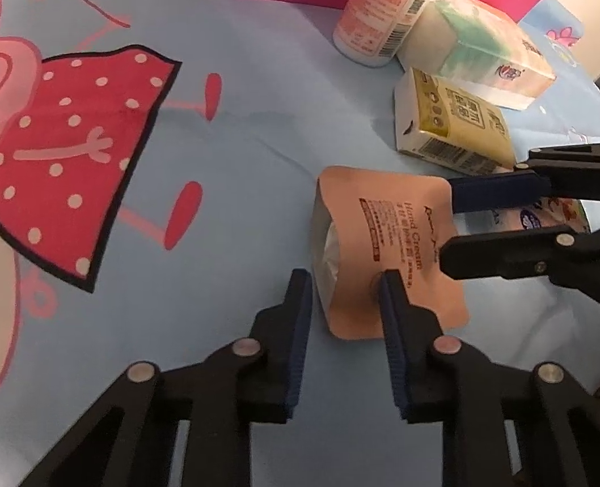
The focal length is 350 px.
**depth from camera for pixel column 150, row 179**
13.0 centimeters

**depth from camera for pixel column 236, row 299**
12.4 centimeters

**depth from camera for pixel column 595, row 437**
4.3 centimeters

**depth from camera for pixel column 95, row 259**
11.2 centimeters

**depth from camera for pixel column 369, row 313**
12.6 centimeters

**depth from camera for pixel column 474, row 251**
11.9 centimeters

